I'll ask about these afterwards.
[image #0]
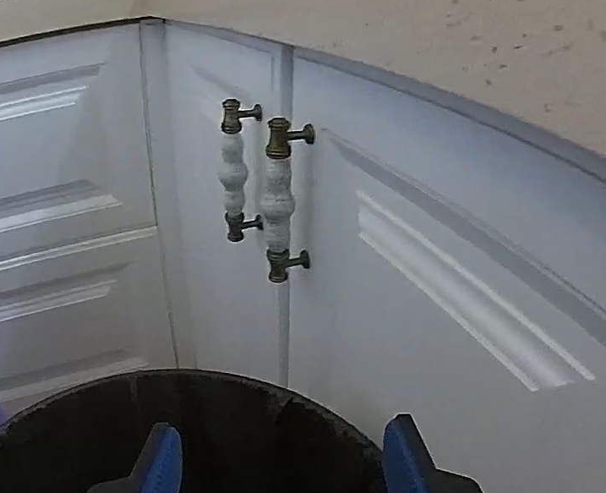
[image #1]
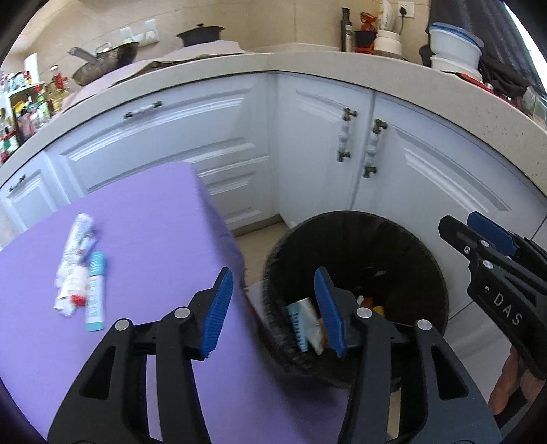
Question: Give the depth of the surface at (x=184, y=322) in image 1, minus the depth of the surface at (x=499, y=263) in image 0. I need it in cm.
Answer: -13.2 cm

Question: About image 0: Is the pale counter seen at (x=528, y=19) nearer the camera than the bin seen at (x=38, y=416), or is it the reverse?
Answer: the pale counter

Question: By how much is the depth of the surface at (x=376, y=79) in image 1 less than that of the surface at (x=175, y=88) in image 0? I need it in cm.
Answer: 39.6 cm

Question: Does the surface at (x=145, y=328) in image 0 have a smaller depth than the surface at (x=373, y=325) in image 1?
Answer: no

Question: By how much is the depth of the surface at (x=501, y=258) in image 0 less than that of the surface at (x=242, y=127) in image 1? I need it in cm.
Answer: 44.1 cm

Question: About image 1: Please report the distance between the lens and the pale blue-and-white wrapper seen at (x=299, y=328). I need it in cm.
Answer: 31.2 cm

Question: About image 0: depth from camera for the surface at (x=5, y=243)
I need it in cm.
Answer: 67.4 cm

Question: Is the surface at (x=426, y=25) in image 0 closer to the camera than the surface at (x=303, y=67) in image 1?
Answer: yes

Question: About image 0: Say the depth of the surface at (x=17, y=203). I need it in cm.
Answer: 65.8 cm

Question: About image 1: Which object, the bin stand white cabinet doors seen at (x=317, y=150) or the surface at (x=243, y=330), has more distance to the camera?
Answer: the bin stand white cabinet doors seen at (x=317, y=150)

